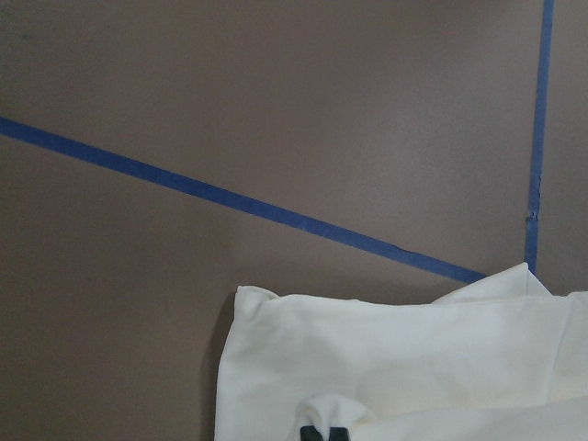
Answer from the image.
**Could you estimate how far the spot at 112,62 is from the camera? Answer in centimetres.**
I'd estimate 25.6 cm.

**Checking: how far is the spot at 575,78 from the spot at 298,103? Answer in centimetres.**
Approximately 23.5 cm.

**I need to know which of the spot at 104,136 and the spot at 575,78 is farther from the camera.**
The spot at 575,78 is more distant.

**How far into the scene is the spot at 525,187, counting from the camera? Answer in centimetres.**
About 30.3 cm.

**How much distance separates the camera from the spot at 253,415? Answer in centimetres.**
Estimated at 21.5 cm.

